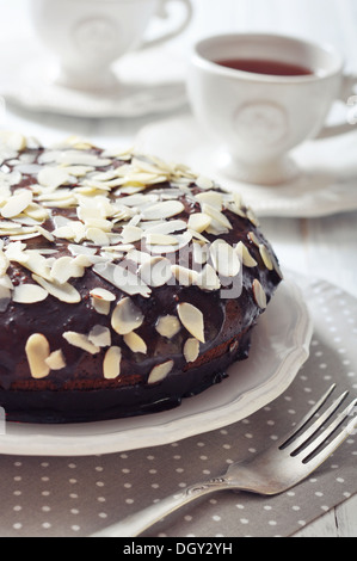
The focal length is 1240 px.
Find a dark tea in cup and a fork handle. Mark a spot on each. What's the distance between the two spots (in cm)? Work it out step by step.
Dark tea in cup: pixel (266, 67), depth ≈ 81.6 cm
Fork handle: pixel (161, 510), depth ≈ 48.9 cm
Offset in the image plane ≈ 23.9 cm
Depth offset = 81.6 − 48.9 = 32.7 cm
Straight-line distance = √(offset in the image plane² + depth offset²) = √(23.9² + 32.7²) = 40.5 cm
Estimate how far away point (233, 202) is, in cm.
59.9
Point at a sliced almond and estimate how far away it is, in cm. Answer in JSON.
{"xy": [38, 356], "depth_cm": 49.7}
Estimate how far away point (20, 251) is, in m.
0.523
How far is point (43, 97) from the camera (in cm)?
87.4
